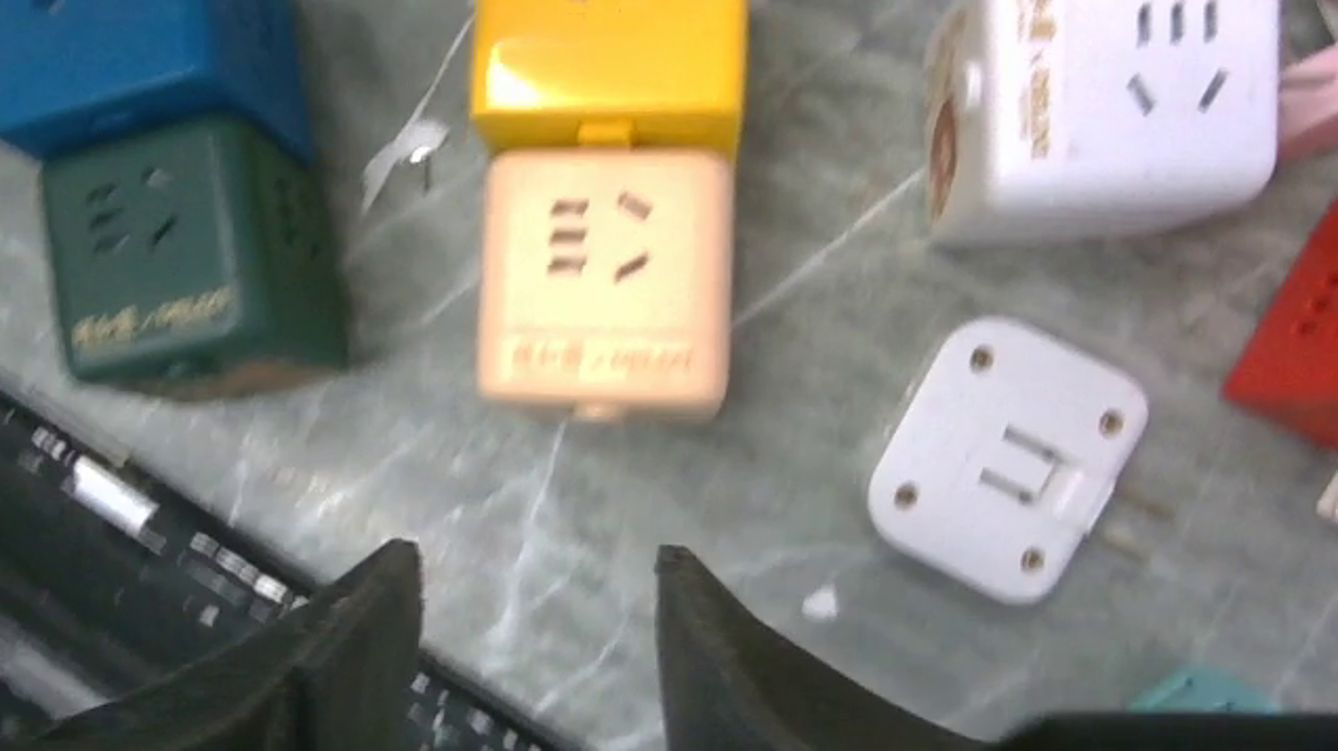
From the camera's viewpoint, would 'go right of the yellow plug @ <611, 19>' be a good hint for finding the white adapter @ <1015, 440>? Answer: Yes.
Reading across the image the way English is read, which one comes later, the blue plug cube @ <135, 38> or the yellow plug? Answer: The yellow plug.
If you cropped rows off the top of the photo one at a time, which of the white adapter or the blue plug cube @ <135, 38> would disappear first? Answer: The blue plug cube.
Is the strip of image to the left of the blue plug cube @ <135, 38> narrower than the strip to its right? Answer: Yes.
